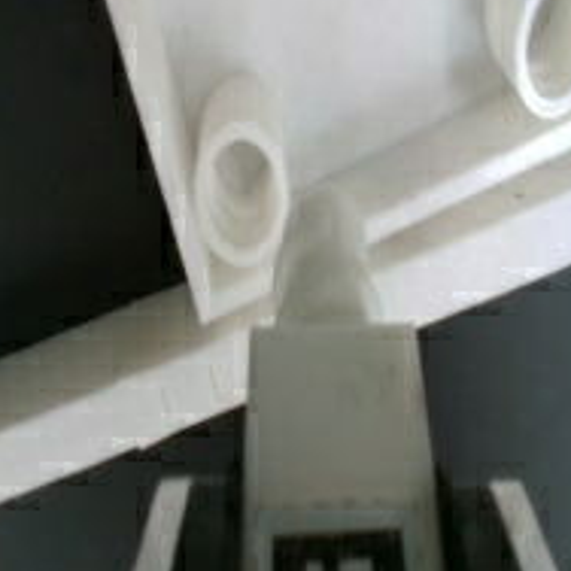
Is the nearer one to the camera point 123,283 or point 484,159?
point 484,159

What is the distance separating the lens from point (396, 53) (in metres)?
0.186

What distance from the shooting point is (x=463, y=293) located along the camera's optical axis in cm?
19.3

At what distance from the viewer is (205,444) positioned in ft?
0.822

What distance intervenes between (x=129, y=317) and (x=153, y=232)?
25 millimetres

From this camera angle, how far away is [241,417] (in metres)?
0.247

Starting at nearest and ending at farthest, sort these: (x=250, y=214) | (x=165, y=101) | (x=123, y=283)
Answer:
(x=165, y=101)
(x=250, y=214)
(x=123, y=283)

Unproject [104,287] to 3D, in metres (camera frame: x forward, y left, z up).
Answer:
(0.216, 0.079, 0.000)

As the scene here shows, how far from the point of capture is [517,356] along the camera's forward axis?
24.5cm

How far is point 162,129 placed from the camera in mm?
165

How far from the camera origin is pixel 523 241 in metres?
0.187

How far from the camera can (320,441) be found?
78 millimetres

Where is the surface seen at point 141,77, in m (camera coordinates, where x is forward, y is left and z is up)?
(0.158, 0.047, 0.038)

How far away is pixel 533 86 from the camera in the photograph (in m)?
0.166

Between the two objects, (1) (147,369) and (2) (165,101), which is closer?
(2) (165,101)

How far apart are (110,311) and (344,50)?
0.401 ft

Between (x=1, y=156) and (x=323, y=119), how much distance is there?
4.98 inches

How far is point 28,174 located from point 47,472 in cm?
7.1

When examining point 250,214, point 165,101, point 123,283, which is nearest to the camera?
point 165,101

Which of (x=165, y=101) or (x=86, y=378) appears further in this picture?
(x=86, y=378)

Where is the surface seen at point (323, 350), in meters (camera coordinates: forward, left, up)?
(0.083, -0.007, -0.006)

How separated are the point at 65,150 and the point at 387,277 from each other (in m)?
0.131

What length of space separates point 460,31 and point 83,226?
0.525 feet
